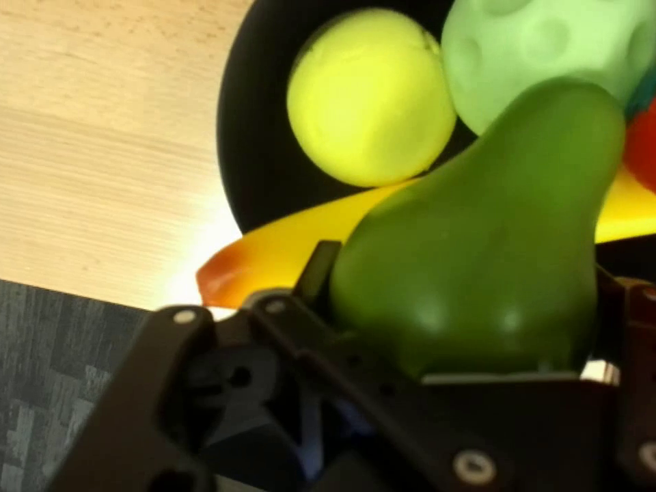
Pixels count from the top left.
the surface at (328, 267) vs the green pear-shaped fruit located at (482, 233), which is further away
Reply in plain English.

The surface at (328, 267) lies farther out.

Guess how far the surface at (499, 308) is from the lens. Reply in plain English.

Maybe 10.6cm.

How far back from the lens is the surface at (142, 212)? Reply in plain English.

Roughly 28.1cm from the viewpoint.

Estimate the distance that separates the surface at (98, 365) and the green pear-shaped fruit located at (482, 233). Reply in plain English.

Best guess: 156.7cm.

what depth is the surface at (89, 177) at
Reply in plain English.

Maybe 27.6cm.

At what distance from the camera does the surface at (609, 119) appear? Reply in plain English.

I'd estimate 13.1cm.

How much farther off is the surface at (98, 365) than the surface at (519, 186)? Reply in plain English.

by 136.1cm

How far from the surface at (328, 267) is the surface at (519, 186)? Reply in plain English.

They're about 5.3cm apart.

